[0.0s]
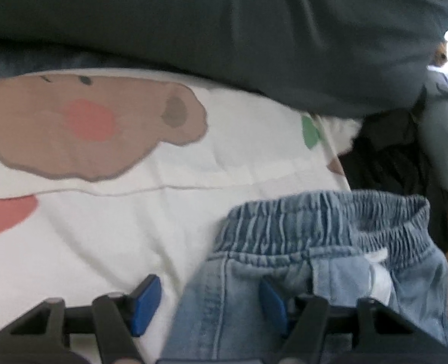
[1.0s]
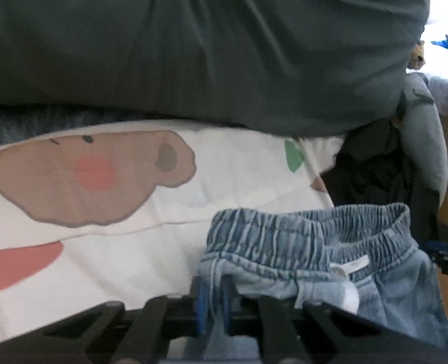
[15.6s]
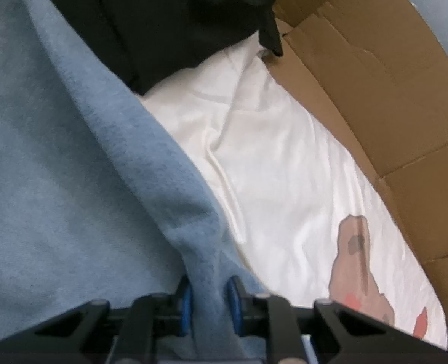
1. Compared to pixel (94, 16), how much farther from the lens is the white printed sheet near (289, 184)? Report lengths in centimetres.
Just about 7.7 cm.
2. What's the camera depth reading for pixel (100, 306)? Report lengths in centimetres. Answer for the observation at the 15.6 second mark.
Pixel (100, 306) sits about 8.4 cm away.
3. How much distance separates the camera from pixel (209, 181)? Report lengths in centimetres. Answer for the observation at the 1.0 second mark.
28.0 cm, roughly.
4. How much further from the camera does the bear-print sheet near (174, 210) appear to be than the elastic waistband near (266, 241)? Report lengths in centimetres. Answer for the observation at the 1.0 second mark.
About 8.1 cm further away.
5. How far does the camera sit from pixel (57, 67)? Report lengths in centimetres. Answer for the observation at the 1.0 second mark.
It's about 18.9 cm away.
